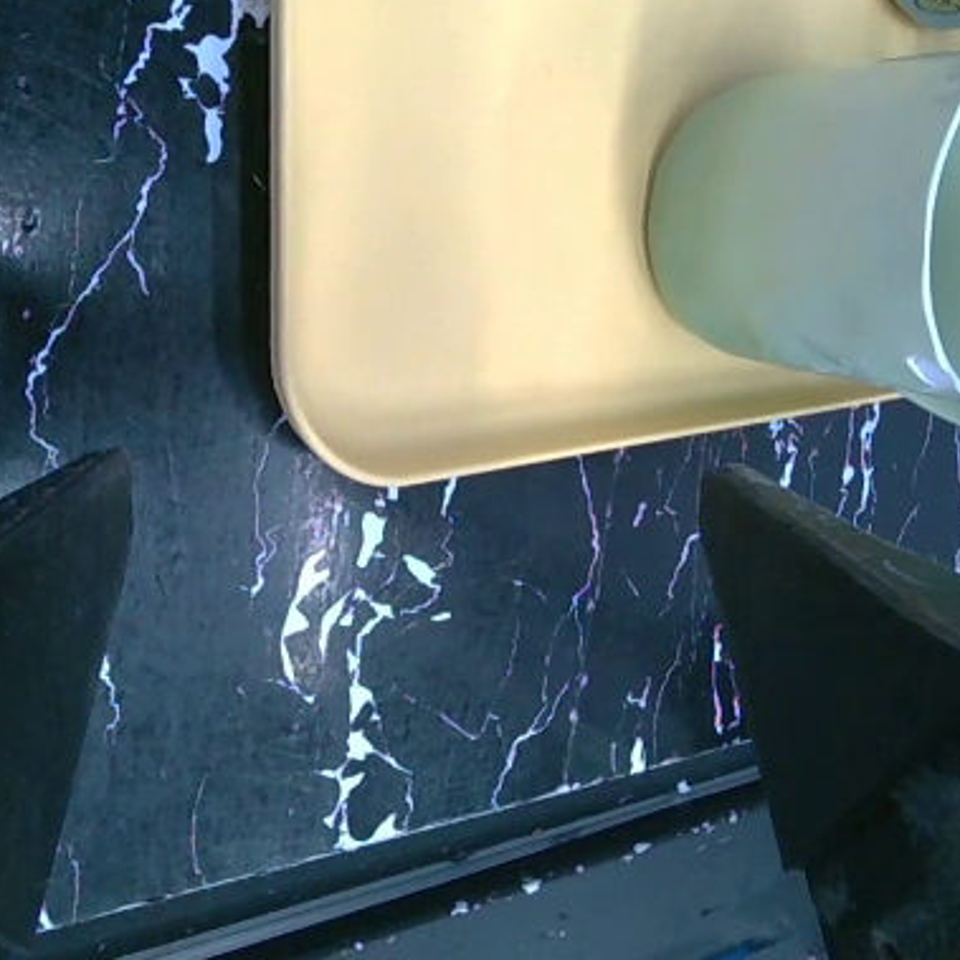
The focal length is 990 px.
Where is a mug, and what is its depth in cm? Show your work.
Pixel: (862, 224)
Edge pixels: (829, 370), (918, 56)
Apparent size = √((918 - 829)² + (370 - 56)²) = 326 px
Real size ≈ 7.8 cm
Depth = focal length · real size / apparent size = 990 · 7.8 / 326 = 23.7 cm
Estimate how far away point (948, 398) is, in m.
0.241
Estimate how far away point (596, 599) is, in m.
0.306
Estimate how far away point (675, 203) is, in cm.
27.4
